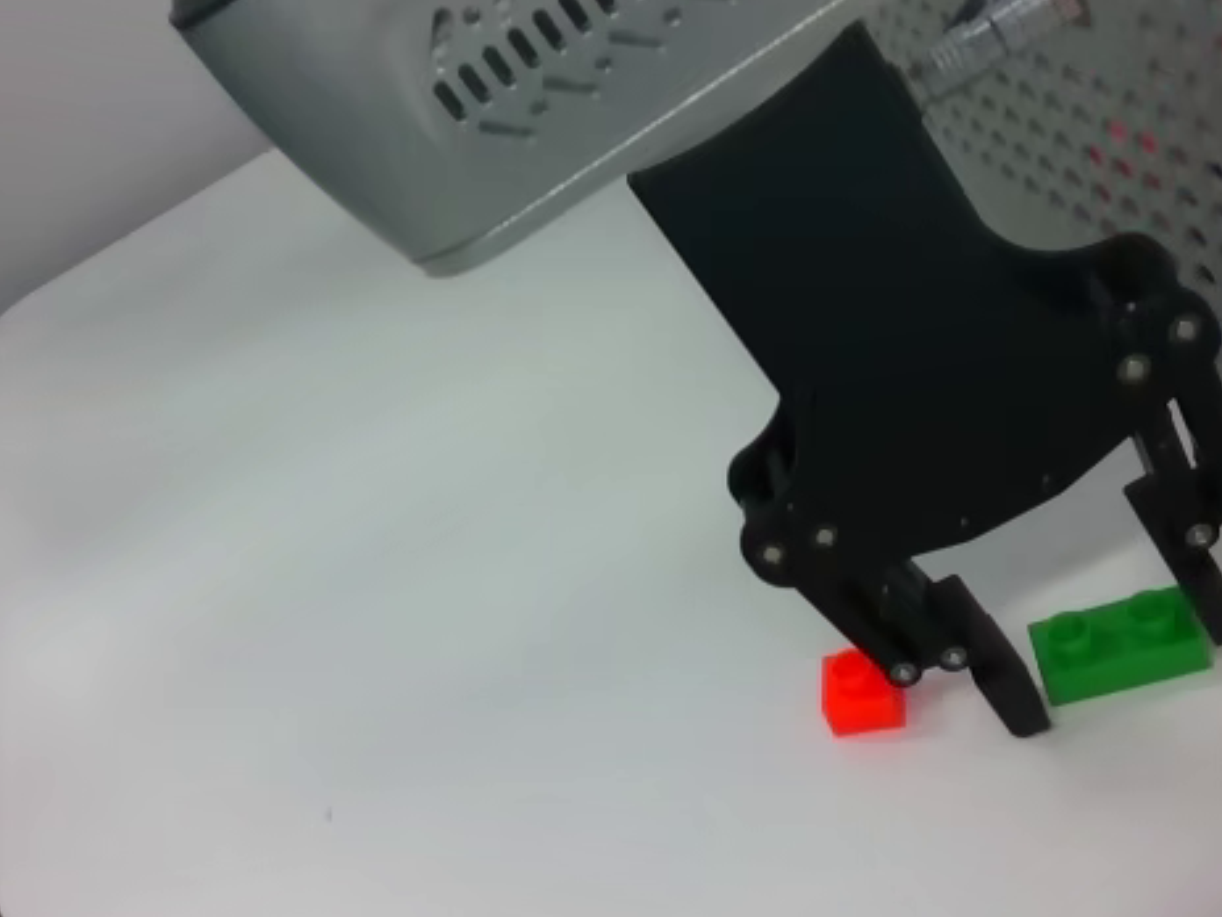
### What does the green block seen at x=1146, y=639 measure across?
about 1.7 centimeters

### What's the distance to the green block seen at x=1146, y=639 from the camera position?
about 31.7 centimeters

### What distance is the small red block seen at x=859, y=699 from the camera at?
about 33.5 centimeters

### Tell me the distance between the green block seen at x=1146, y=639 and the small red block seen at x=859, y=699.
about 5.7 centimeters

